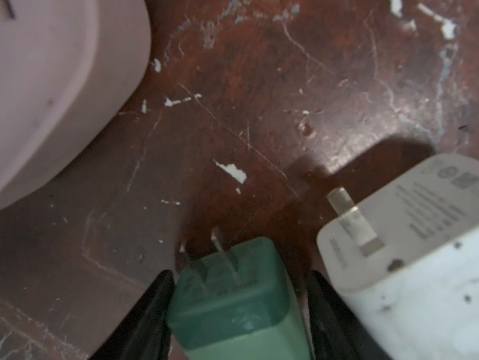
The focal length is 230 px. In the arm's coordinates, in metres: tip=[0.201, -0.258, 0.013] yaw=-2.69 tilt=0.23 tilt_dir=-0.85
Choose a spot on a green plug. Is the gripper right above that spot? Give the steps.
Green plug: pixel (234, 315)
Going straight down, the gripper lands at: (241, 287)
Offset right in the image ≈ -0.001 m
Offset up in the image ≈ 0.009 m (measured in the arm's xy plane; from this camera angle, the point appears below the landing spot)
Image right, in the arm's axes = (cos(yaw), sin(yaw)) = (cos(-2.69), sin(-2.69)) = (-0.900, -0.436)
Image up, in the arm's axes = (-sin(yaw), cos(yaw)) = (0.436, -0.900)
Move = offset right × image right + offset up × image up = -0.001 × (-0.900, -0.436) + 0.009 × (0.436, -0.900) = (0.005, -0.008) m
Goal = tip + move = (0.201, -0.258) + (0.005, -0.008) = (0.206, -0.266) m
Length of the move = √(0.005² + (-0.008)²) = 0.009 m
Lined up (within 0.02 m)? 0.009 < 0.02, so yes
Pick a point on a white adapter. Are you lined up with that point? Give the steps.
White adapter: pixel (448, 265)
Going straight down, the gripper lands at: (241, 287)
Offset right in the image ≈ 0.054 m
Offset up in the image ≈ 0.033 m
Image right, in the arm's axes = (cos(yaw), sin(yaw)) = (cos(-2.69), sin(-2.69)) = (-0.900, -0.436)
Image up, in the arm's axes = (-sin(yaw), cos(yaw)) = (0.436, -0.900)
Move = offset right × image right + offset up × image up = 0.054 × (-0.900, -0.436) + 0.033 × (0.436, -0.900) = (-0.034, -0.053) m
Goal = tip + move = (0.201, -0.258) + (-0.034, -0.053) = (0.167, -0.311) m
Length of the move = √((-0.034)² + (-0.053)²) = 0.063 m
Lined up (within 0.02 m)? 0.063 ≥ 0.02, so no
